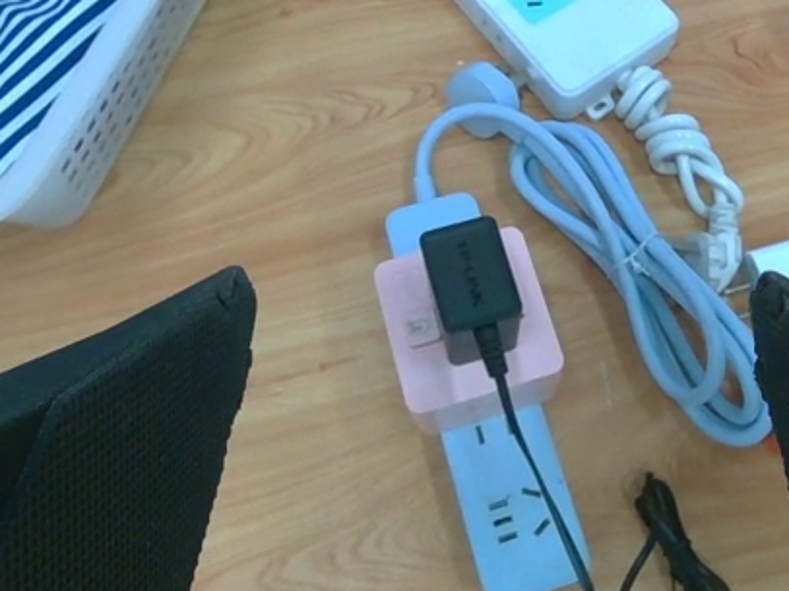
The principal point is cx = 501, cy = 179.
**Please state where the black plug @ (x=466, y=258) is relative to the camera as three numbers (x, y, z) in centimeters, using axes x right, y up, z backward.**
(-1.1, -2.5, -26.6)

